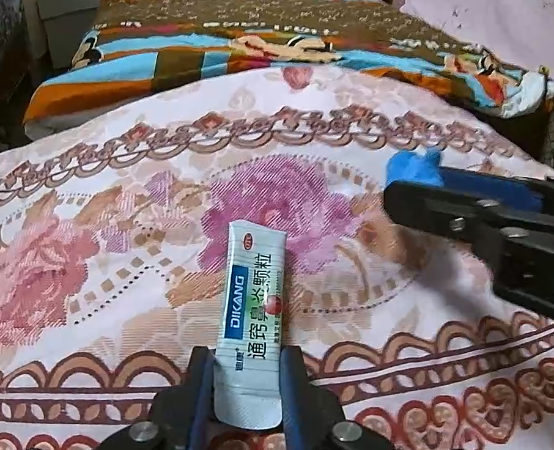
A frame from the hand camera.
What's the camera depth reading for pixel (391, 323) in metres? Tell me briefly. Pixel (391, 323) is at a depth of 0.143 metres.
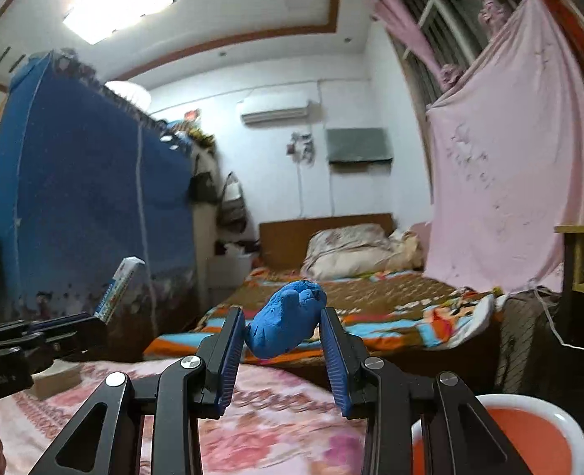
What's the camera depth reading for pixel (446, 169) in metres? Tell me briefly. Pixel (446, 169) is at a depth of 1.474 metres.
